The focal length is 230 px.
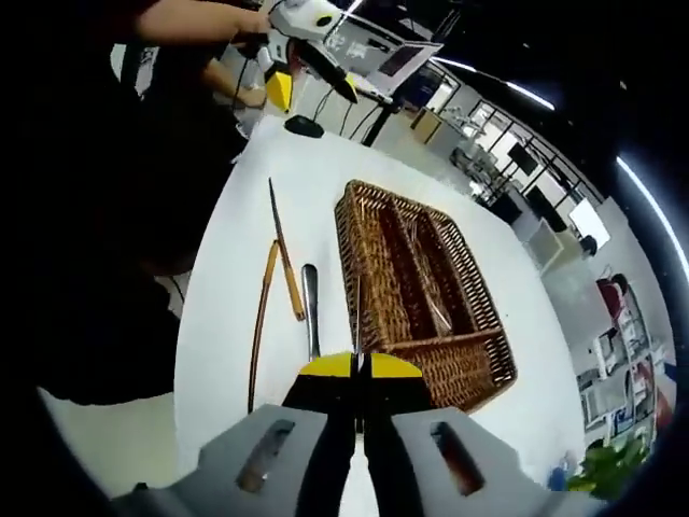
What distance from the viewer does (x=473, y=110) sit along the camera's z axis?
4.156m

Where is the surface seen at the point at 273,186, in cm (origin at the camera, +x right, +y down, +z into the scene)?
(-13.1, -10.4, 33.3)

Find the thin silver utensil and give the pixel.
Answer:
(359, 323)

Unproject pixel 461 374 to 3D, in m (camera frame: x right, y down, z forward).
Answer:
(0.152, 0.177, 0.272)

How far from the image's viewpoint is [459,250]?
42.4 centimetres

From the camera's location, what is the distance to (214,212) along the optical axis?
0.251 m

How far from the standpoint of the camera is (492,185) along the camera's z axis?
13.116 ft

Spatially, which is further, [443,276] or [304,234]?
[443,276]

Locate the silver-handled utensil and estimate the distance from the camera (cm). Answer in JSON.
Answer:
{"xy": [310, 308], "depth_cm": 24.3}

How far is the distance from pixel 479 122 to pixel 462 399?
228.86 inches

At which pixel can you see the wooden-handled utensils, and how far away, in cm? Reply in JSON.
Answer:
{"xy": [293, 289], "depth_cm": 24.3}

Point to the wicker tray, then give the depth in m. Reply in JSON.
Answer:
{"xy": [420, 291], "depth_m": 0.284}

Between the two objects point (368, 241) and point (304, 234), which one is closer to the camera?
point (304, 234)

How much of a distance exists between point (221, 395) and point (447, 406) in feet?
0.857

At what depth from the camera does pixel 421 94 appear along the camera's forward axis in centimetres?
451.5

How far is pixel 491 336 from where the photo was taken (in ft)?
1.018

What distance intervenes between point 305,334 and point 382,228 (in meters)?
0.227

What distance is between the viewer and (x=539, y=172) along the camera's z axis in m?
3.397

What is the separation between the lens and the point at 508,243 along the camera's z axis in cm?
78.8

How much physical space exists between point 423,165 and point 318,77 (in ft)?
11.112

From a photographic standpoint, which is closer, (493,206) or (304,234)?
(304,234)
